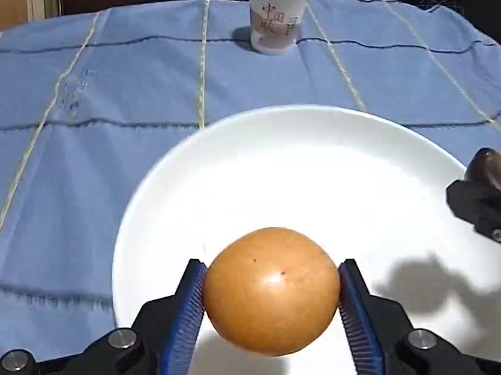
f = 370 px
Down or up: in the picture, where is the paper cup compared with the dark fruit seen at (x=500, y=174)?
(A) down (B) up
B
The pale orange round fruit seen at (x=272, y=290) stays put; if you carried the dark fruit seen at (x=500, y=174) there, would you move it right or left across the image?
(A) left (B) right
A
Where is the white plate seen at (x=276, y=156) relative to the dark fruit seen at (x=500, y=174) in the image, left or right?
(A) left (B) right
A
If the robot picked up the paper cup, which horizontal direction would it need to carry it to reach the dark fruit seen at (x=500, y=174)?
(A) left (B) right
B
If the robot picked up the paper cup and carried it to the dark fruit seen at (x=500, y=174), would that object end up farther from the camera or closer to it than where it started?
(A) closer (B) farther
A
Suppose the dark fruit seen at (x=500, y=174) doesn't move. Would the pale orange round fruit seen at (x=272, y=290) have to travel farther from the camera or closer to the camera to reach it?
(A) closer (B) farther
B
